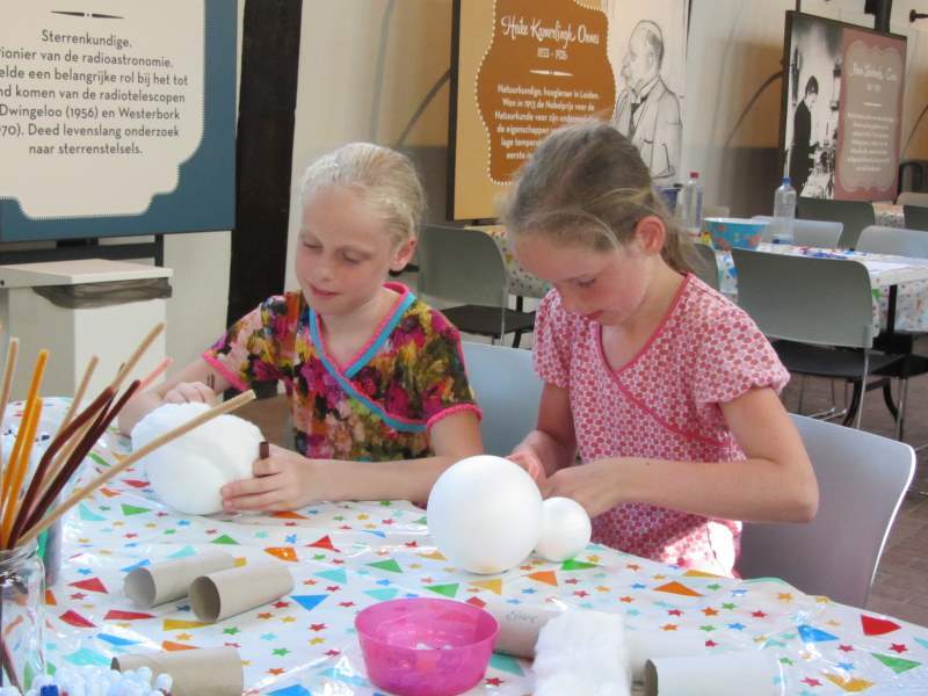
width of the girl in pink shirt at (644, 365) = 30 centimeters
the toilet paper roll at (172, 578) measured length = 10 centimeters
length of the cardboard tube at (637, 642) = 19 centimeters
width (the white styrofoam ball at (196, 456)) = 13 centimeters
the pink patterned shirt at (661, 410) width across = 33 centimeters
